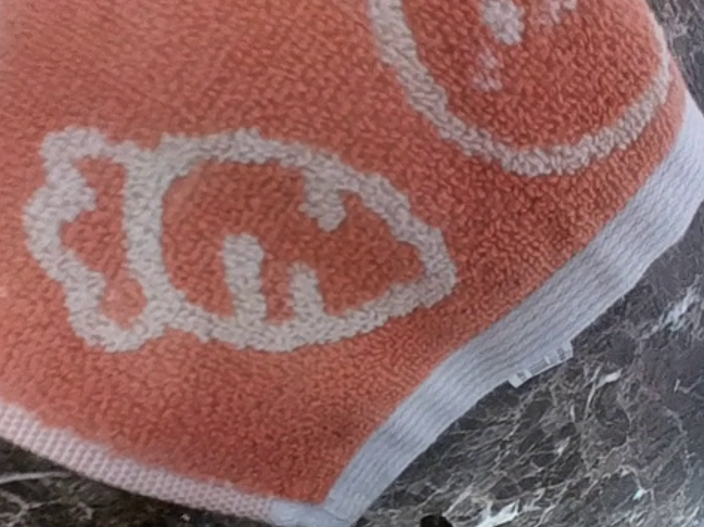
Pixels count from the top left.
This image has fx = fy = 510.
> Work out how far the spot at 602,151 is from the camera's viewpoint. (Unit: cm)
6.8
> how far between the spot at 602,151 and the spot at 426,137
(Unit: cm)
2.7
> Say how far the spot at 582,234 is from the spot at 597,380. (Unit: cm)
8.4
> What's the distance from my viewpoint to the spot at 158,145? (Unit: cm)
6.5
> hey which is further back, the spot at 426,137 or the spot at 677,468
spot at 677,468
